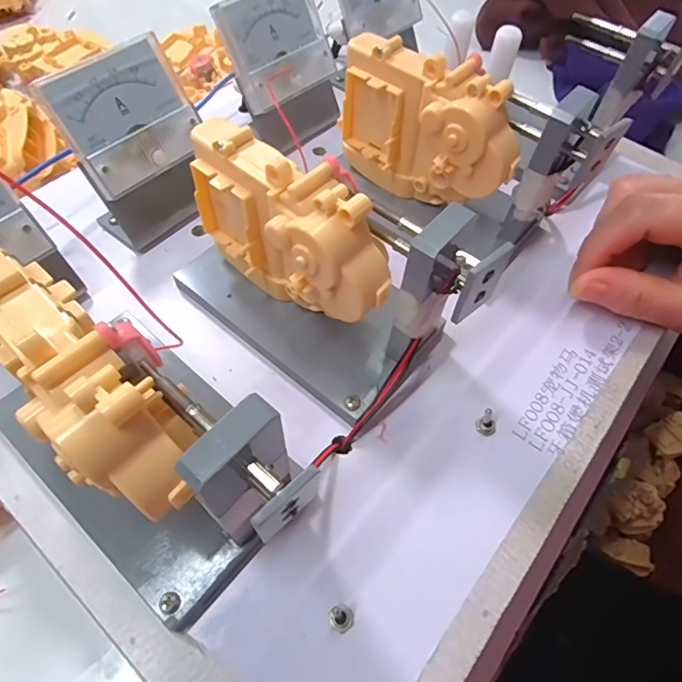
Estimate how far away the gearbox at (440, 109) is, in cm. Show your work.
Opposite edges: (341, 132), (515, 133)
Actual size ≈ 8.9 cm
Size in pixels = sqrt((515 - 341)^2 + (133 - 132)^2) = 174 px
Focal length ≈ 480 px
Depth = focal length * actual size / size in pixels = 480 * 8.9 / 174 = 24.6 cm
